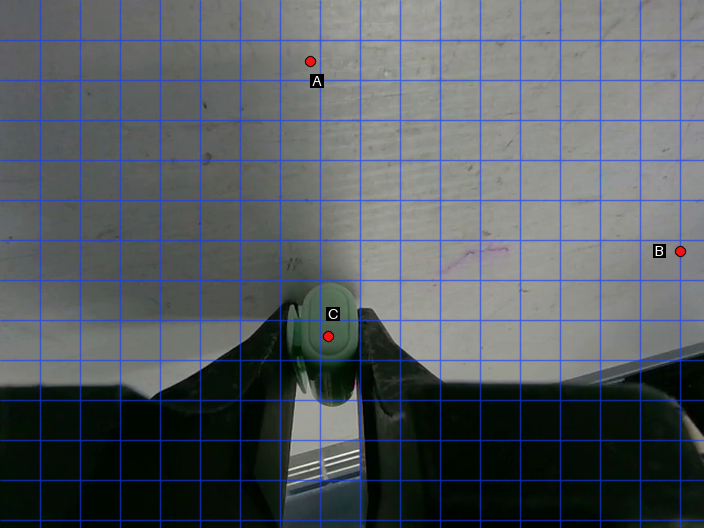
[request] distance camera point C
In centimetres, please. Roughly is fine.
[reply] Around 11 centimetres
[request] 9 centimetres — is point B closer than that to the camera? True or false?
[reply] False
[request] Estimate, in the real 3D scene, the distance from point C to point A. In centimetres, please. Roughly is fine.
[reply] Around 6 centimetres
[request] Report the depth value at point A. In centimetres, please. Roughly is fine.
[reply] Around 8 centimetres
